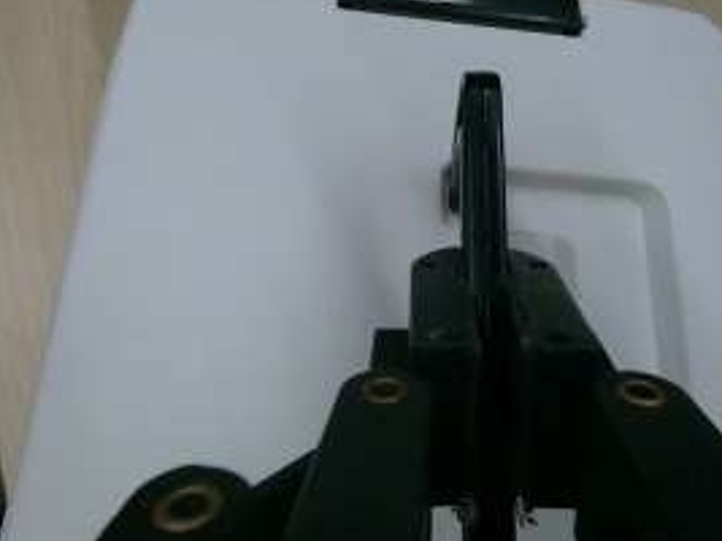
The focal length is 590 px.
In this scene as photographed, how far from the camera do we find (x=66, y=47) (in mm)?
303

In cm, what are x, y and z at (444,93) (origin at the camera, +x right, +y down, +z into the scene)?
(2.0, -4.2, 13.7)

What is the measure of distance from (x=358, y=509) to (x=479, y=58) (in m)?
0.119

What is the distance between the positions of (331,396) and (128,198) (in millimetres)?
55

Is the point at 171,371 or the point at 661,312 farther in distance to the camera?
the point at 661,312

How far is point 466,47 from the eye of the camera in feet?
0.468

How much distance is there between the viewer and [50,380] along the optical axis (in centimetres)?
10.2

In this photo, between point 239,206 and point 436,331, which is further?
point 239,206

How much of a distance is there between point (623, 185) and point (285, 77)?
0.271 feet

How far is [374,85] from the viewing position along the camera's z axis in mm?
136

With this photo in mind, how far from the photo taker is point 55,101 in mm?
292

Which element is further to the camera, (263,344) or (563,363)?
(263,344)

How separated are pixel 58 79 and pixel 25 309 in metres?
0.116

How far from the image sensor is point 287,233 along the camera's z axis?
0.388 ft

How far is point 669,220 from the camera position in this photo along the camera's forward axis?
13.0cm

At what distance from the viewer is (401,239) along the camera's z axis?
121mm

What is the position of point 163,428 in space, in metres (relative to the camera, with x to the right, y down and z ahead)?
(-0.032, 0.026, 0.101)

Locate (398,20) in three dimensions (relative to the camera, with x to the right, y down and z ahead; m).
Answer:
(0.010, -0.063, 0.145)

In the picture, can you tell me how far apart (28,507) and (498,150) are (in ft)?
0.313

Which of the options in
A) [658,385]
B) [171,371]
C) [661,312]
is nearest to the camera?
[658,385]

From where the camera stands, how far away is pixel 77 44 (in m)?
0.305

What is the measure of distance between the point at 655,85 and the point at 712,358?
7.1 cm

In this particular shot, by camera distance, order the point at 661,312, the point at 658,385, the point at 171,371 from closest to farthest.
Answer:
the point at 658,385, the point at 171,371, the point at 661,312
